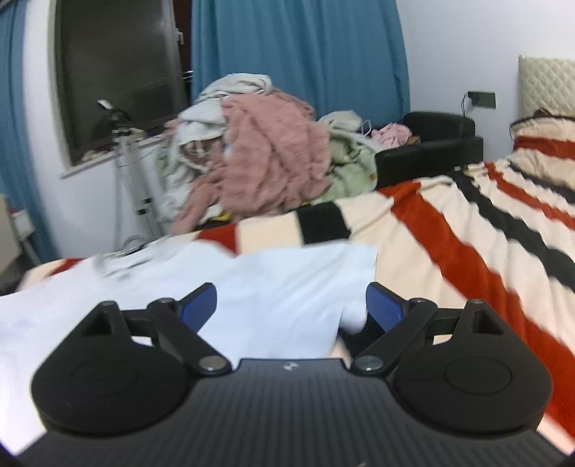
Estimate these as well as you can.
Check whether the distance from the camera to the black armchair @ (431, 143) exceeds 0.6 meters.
yes
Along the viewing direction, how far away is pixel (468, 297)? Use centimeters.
28.9 centimeters
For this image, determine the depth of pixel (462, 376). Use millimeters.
44 millimeters
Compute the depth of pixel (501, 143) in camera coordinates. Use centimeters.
100.3 centimeters
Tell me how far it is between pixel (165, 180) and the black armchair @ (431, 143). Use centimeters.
126.8 centimeters
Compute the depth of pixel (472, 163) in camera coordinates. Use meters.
1.085 meters
